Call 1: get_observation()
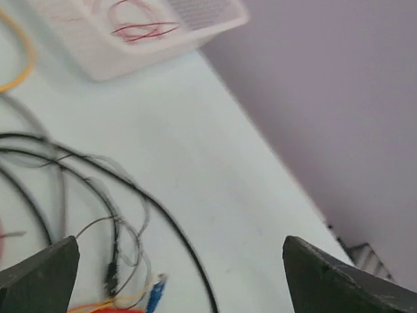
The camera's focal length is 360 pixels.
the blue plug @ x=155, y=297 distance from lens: 38.4 cm
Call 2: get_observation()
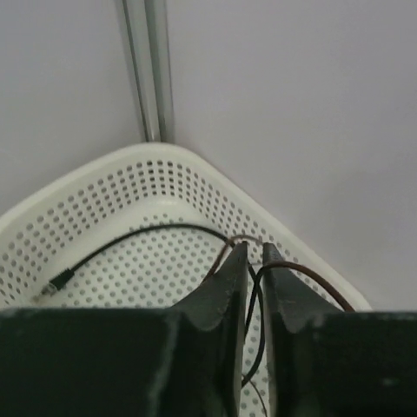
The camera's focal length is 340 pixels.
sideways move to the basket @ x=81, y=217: Left 19.5 cm
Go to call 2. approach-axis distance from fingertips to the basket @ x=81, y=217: 15.5 cm
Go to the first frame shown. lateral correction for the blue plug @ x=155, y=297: Left 2.8 cm
